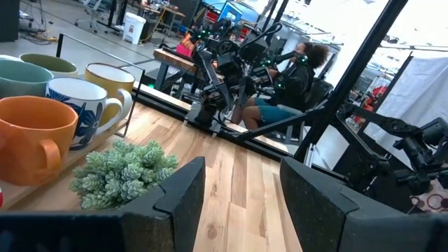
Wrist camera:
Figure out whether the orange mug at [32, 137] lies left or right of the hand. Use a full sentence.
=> The orange mug at [32, 137] lies to the gripper's left.
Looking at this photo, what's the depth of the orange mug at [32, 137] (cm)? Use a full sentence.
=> The estimated depth of the orange mug at [32, 137] from the camera is 26.5 cm.
